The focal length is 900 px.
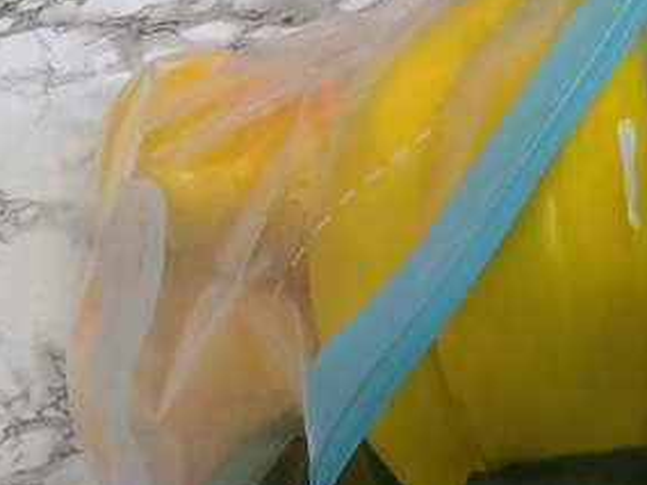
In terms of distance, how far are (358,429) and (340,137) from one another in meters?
0.056

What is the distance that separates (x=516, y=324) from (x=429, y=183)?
2.5 centimetres

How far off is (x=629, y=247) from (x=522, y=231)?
0.057 ft

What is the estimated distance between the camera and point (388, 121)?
0.145 meters

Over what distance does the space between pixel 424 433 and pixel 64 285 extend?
0.737 feet

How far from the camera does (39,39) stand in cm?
35.8

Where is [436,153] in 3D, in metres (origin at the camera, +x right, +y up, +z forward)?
(0.017, 0.013, 0.138)

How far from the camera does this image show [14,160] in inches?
13.59

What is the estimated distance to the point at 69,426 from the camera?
323mm

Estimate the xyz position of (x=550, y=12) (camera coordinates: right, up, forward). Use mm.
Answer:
(34, 34, 137)

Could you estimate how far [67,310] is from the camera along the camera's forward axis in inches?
13.16

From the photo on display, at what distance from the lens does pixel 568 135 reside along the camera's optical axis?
0.405 ft

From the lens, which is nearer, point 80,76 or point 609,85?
point 609,85

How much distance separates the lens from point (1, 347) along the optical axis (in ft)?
1.073

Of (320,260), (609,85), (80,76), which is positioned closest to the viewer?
(609,85)

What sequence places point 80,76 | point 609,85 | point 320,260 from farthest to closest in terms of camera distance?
1. point 80,76
2. point 320,260
3. point 609,85

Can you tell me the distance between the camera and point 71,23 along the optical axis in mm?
362

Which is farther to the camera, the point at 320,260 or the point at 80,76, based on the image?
the point at 80,76

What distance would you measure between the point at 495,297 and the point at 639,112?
3.5cm

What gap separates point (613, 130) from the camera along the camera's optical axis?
128 mm

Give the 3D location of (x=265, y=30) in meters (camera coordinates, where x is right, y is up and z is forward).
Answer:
(-0.023, 0.085, 0.375)

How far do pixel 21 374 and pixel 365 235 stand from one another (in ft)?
0.736
